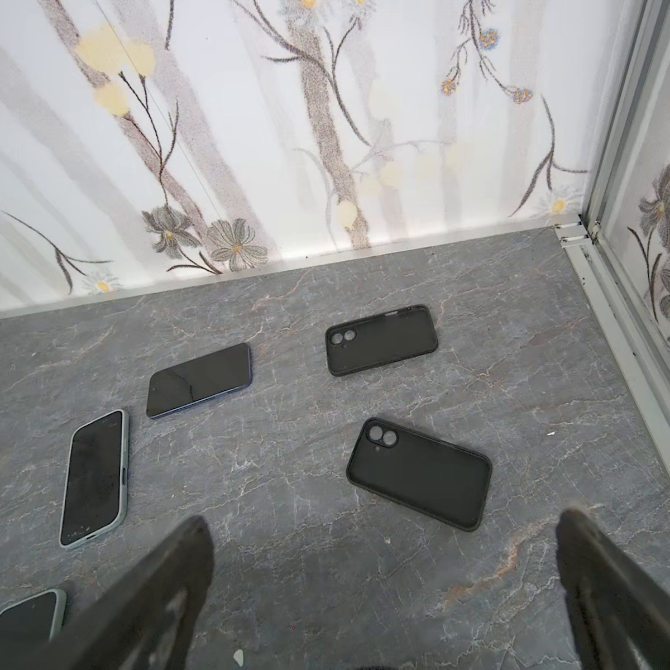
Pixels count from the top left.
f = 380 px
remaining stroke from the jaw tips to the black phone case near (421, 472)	24 centimetres
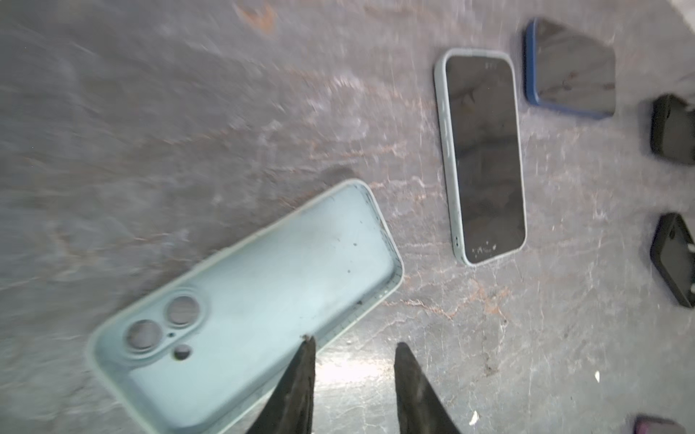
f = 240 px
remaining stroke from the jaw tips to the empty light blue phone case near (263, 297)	4 centimetres
